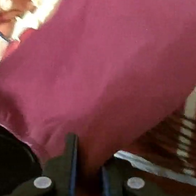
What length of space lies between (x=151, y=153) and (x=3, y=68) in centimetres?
26.9

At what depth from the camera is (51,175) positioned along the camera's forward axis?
3.51 inches

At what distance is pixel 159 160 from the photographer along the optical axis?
0.20 metres

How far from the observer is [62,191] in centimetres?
8.1

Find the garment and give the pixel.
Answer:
(112, 39)

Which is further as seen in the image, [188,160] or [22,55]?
[22,55]

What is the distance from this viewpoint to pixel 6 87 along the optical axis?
0.32m

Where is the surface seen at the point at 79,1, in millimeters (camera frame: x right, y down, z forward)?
(-32, -175, 371)

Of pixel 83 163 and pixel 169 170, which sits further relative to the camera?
pixel 169 170

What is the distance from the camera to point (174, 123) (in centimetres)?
19.9

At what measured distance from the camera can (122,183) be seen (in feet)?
0.28

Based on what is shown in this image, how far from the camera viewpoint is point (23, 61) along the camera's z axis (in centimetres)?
33.0

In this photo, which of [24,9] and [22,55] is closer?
[22,55]

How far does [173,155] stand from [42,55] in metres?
0.23

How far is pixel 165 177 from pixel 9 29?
2.153ft

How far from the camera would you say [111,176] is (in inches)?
3.53

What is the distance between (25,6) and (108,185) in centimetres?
70.2

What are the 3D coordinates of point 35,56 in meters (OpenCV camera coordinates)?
(-0.096, -0.064, 0.323)
